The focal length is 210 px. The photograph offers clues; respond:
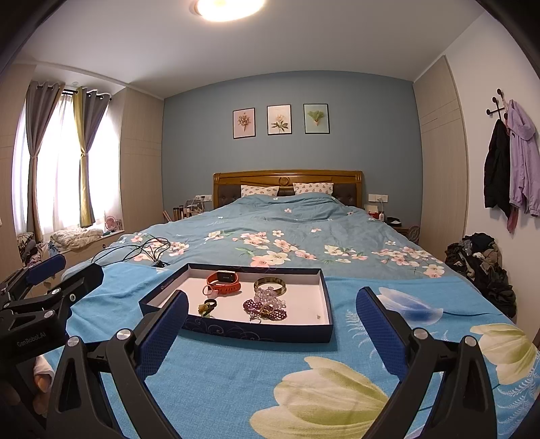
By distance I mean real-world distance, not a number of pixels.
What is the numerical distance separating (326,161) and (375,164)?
1.994 ft

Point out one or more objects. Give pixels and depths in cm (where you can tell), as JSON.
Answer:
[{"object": "dark blue tray", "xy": [256, 332], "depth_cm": 24.9}, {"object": "orange watch", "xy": [224, 283]}, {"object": "gold bangle", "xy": [270, 285]}]

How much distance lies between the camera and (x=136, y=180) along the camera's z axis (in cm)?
224.6

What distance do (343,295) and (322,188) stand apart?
1896 mm

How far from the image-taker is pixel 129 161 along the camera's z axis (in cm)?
206.6

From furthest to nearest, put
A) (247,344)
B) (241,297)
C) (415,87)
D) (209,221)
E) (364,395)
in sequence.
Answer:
(415,87) → (209,221) → (241,297) → (247,344) → (364,395)

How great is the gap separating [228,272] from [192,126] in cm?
278.7

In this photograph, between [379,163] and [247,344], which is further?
[379,163]

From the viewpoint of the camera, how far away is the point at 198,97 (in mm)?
2354

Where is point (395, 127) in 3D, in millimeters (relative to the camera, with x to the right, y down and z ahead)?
(1519, -1305, 1964)

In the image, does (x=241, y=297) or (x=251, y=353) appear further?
(x=241, y=297)

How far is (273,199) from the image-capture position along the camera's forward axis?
6.948 feet

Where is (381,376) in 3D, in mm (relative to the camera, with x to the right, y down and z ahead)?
(125, 161, 169)

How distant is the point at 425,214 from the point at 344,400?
8.699 feet

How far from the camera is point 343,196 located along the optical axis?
2.173 meters

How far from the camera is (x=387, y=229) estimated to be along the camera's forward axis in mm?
1196

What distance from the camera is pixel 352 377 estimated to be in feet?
0.582

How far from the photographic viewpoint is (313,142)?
224.0 centimetres
